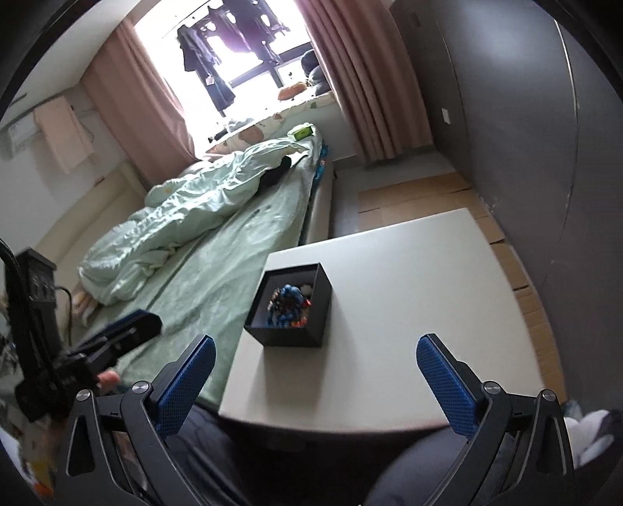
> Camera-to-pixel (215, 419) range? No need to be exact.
Seen from the camera, pixel (215, 419) lies at a depth of 1 foot.
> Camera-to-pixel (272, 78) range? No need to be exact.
Seen from the camera, pixel (272, 78) lies at a depth of 6 feet.
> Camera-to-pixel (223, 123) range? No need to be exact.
Seen from the camera, pixel (223, 123) lies at a depth of 7 feet.
